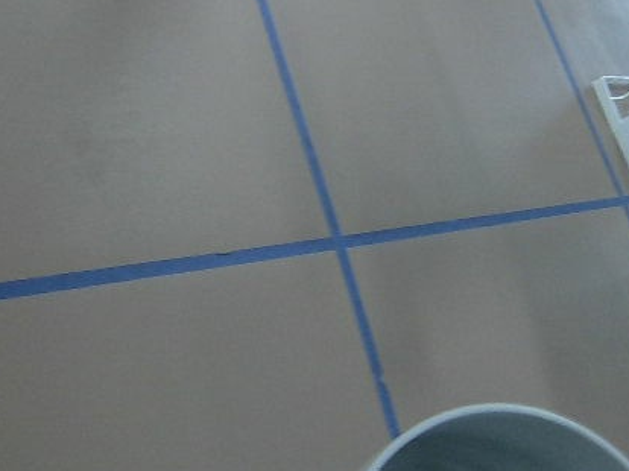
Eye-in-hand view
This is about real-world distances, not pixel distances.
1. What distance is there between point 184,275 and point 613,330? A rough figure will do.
17 inches
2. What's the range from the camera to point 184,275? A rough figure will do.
17 inches
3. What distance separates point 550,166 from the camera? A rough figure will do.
28 inches
